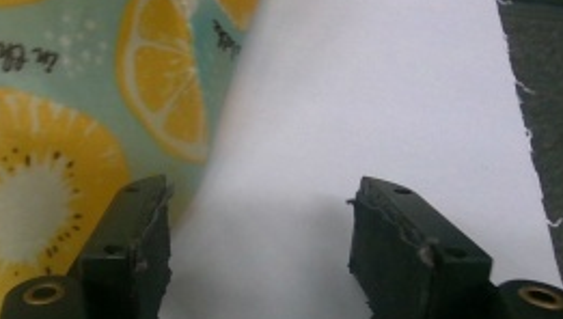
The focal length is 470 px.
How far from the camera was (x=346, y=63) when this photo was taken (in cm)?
15.9

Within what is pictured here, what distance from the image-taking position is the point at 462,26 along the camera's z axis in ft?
0.572

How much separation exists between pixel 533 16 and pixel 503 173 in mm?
1204

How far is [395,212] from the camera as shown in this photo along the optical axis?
0.279 feet

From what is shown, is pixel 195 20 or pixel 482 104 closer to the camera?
pixel 195 20

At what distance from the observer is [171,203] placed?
4.43 inches

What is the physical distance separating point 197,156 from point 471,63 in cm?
9.8

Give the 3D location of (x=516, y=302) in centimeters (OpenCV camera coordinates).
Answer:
(3.2, 2.0, 6.7)

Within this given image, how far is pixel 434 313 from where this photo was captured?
72 millimetres

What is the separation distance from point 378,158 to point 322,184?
1.9 centimetres

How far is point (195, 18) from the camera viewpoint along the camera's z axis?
11.3 centimetres

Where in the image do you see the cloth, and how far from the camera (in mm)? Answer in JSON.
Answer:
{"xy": [5, 130], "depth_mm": 82}

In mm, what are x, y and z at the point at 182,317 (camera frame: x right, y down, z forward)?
(-23, 37, 105)

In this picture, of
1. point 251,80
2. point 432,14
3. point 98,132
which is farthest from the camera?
point 432,14

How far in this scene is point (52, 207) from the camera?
0.086 meters

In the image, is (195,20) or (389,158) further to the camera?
(389,158)

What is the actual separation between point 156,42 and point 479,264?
7.8 cm

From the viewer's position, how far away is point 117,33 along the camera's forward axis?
97mm
